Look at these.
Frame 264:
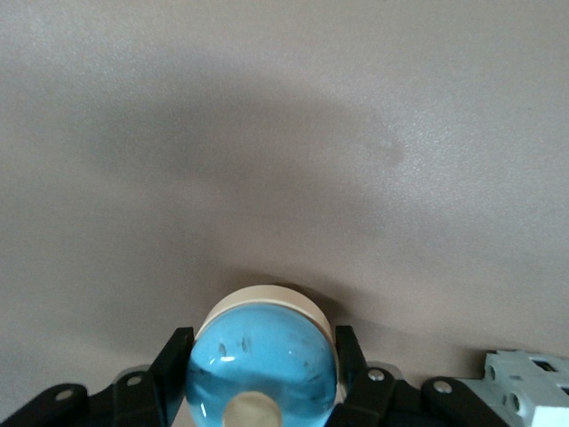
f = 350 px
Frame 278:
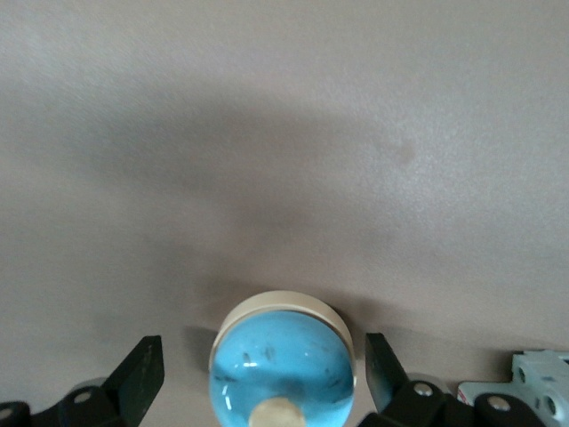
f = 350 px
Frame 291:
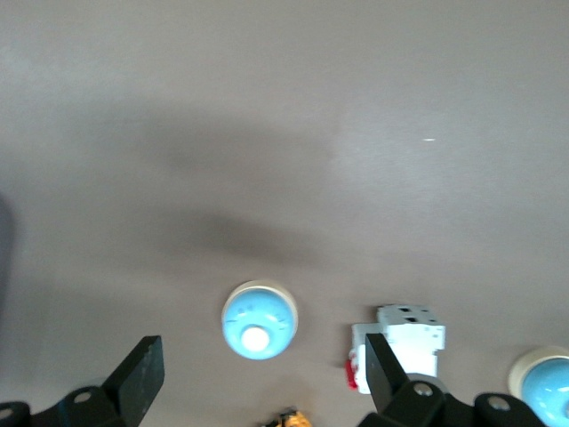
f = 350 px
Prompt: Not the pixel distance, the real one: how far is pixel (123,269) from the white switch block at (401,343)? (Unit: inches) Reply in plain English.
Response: Approximately 9.5 in.

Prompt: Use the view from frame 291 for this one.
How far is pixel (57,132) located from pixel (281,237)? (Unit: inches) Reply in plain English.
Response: I get 8.1 in.

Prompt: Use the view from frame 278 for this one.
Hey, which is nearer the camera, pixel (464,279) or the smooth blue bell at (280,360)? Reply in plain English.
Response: Pretty sure it's the smooth blue bell at (280,360).

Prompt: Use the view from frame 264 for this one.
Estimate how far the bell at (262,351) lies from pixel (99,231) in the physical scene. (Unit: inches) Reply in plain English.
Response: About 3.8 in apart.

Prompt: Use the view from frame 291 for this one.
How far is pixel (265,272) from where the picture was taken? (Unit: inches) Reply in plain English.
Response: Maybe 11.7 in.

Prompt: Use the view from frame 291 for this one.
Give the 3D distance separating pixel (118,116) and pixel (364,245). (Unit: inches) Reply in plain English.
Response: Just about 9.0 in.

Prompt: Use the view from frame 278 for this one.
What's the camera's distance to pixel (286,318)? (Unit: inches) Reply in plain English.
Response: 5.3 in or so.

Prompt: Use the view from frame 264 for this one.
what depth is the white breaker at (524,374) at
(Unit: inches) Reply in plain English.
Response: Estimated at 5.6 in.

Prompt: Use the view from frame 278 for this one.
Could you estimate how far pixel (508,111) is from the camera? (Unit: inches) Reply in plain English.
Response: Looks like 5.3 in.

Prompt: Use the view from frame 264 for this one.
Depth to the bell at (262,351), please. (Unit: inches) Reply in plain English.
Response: The camera is 4.7 in from the bell at (262,351).

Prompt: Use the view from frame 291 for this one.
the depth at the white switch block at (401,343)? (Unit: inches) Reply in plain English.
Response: I'd estimate 10.6 in.

